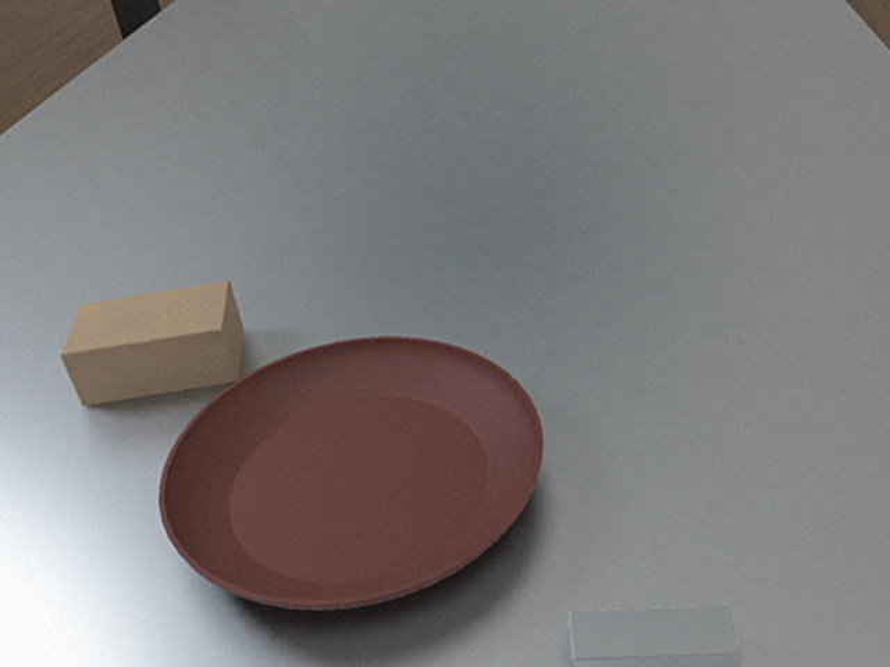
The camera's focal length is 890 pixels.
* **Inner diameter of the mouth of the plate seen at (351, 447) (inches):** 7.0
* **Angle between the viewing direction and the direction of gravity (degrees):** 55
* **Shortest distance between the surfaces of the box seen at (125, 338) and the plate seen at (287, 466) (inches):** 1.1
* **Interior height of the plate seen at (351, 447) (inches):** 0.8
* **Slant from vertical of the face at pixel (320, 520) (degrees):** 90
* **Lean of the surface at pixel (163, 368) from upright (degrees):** 0
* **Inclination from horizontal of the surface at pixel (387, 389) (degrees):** 24
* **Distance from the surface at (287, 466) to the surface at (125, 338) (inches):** 5.1
